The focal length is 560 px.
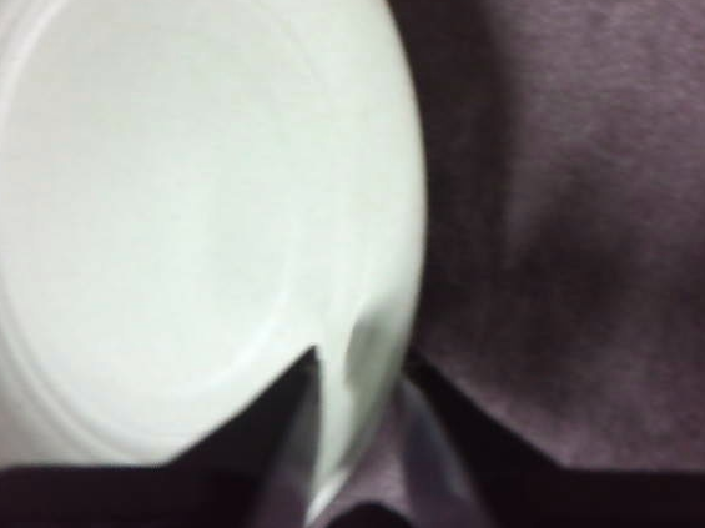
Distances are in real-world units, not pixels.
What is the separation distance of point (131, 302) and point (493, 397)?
0.362 ft

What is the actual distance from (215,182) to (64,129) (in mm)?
62

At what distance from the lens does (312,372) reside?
11.4 centimetres

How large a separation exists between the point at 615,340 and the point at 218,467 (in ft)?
0.282

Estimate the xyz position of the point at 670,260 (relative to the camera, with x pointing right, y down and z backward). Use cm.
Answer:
(6.4, -0.1, -11.4)

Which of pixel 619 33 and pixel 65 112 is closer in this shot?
pixel 619 33

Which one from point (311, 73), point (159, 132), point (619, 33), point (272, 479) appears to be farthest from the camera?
point (159, 132)

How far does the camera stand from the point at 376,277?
134 mm

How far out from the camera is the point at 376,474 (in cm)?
14.9

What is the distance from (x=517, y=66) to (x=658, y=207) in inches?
1.66

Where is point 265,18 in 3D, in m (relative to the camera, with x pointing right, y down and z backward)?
(-0.022, -0.062, -0.140)

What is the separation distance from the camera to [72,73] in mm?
174

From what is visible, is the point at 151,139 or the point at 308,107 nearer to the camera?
the point at 308,107

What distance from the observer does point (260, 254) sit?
0.496 feet

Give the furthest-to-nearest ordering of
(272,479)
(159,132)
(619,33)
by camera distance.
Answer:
(159,132) > (619,33) > (272,479)

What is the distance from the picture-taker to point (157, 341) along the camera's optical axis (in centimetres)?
17.0

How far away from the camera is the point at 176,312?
0.166m

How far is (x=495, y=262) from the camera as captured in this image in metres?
0.130

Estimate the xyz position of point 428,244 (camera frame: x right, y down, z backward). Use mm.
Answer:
(19, -5, -137)

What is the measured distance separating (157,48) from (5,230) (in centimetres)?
9.0

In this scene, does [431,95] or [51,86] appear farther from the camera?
[51,86]

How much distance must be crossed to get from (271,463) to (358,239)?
0.209ft

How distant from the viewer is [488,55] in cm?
12.5
